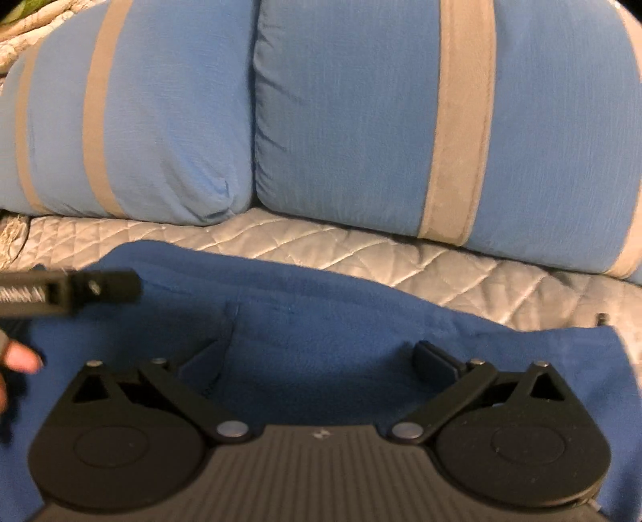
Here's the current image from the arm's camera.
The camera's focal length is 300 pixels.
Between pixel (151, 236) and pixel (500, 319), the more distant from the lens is pixel (151, 236).
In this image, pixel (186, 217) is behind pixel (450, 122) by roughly 96mm.
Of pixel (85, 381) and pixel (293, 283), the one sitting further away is pixel (293, 283).
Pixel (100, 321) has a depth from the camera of 136mm.
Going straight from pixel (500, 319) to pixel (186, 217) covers 307mm.
